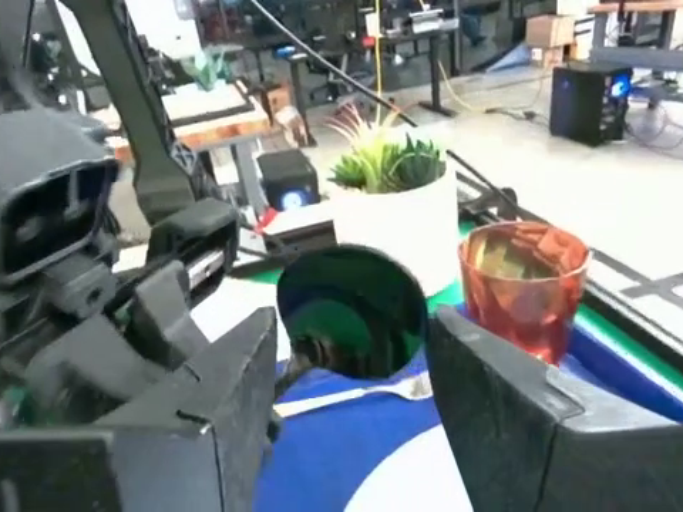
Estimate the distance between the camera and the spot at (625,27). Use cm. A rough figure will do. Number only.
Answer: 310
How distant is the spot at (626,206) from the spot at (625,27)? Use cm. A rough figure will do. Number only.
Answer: 158
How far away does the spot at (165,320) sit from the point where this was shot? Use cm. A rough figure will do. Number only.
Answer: 18
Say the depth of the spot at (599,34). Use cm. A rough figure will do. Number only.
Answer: 309
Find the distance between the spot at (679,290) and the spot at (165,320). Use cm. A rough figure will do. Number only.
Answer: 199
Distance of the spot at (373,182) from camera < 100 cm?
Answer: yes
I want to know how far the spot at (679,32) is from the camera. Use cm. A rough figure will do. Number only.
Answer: 301
